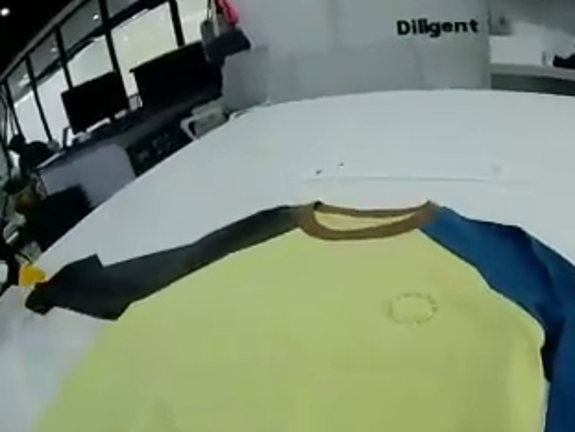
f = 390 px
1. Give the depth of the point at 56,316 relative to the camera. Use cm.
Estimated at 39.2 cm.
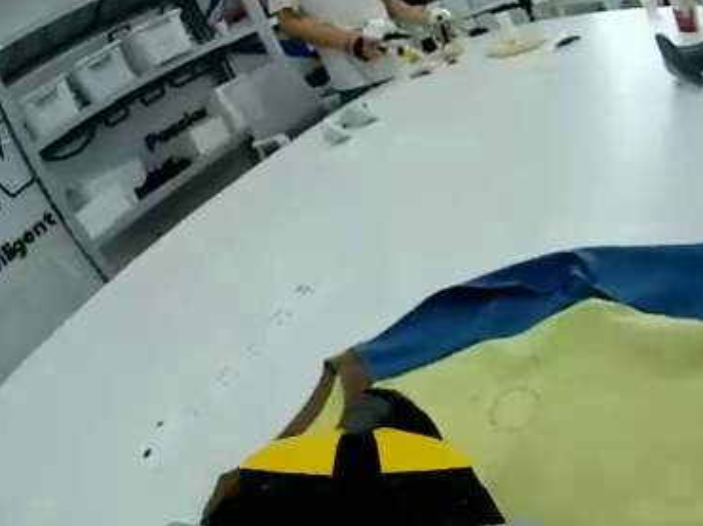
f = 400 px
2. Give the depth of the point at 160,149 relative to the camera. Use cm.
Estimated at 238.5 cm.
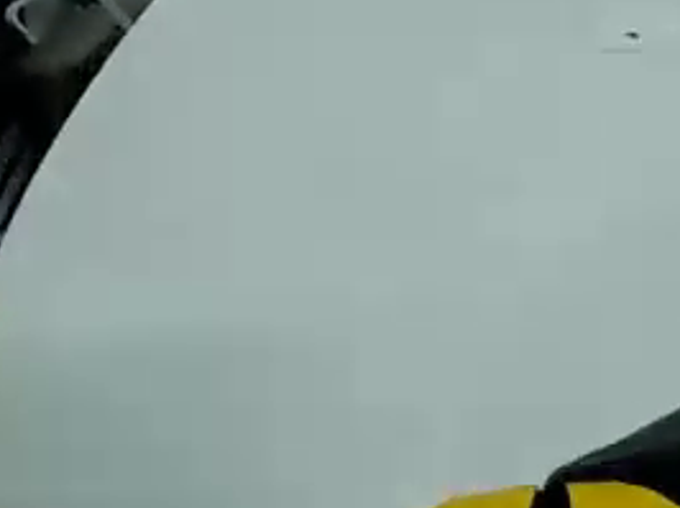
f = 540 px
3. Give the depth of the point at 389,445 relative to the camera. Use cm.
Estimated at 18.8 cm.
